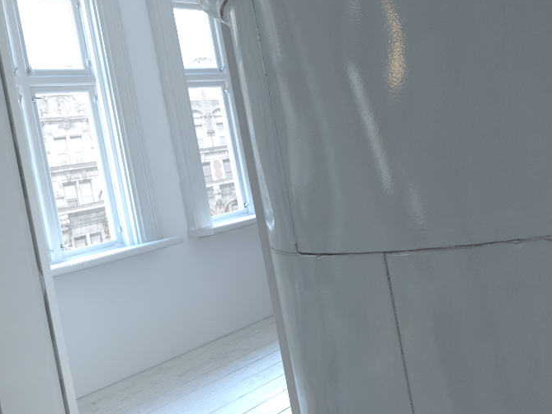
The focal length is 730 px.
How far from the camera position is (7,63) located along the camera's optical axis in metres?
2.61

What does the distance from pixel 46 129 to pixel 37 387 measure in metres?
1.96

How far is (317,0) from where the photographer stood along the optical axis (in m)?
0.73

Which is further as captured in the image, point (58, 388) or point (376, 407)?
point (58, 388)

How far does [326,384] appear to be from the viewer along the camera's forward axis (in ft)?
2.73

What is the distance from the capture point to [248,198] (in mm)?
5367

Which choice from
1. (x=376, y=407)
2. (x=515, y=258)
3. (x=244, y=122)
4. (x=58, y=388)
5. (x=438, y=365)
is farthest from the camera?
(x=58, y=388)

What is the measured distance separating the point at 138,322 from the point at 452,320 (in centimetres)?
389

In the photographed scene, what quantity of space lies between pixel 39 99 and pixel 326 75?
142 inches

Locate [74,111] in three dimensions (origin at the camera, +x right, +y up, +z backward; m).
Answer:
(-1.20, 0.57, -4.31)

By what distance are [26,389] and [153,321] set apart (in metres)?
1.96

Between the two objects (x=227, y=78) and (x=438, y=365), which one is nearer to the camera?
(x=438, y=365)

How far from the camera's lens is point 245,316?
16.9ft

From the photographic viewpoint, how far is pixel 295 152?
2.62 ft

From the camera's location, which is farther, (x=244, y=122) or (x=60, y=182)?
(x=60, y=182)

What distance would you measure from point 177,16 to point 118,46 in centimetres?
77

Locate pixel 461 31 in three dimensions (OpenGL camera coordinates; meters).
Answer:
(0.16, 0.16, -0.65)

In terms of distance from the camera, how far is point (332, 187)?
2.49 ft

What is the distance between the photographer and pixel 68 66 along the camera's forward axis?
430 cm

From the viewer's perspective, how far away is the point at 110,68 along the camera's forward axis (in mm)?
4373

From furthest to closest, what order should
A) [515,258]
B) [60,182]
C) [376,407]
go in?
[60,182]
[376,407]
[515,258]

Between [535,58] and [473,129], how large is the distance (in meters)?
0.08

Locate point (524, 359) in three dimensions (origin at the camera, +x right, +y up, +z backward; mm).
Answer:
(223, -137, -665)
